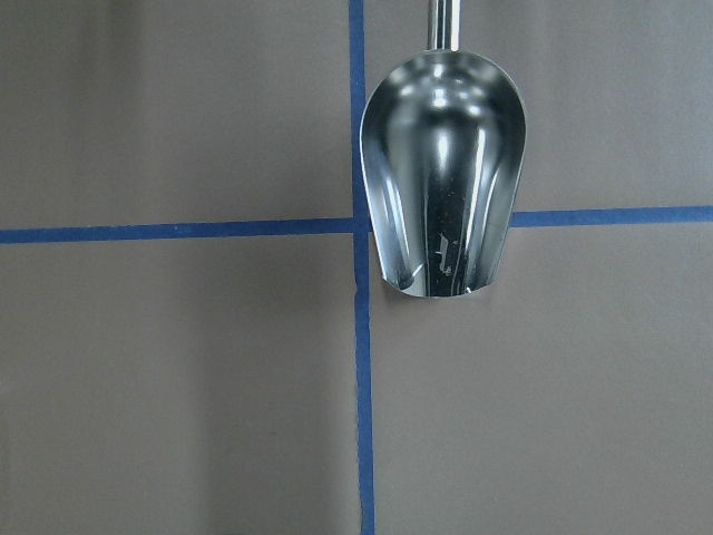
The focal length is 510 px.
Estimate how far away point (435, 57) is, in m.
0.291
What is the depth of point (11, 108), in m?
0.361
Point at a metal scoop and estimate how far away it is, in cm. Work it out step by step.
Position in the image: (442, 190)
Opposite edges: (360, 148), (524, 148)
Size in pixels = 524 − 360 = 164 px
Real size ≈ 9.6 cm
Distance = focal length × real size ÷ size in pixels = 510 × 9.6 ÷ 164 = 29.9 cm
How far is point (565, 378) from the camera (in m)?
0.336
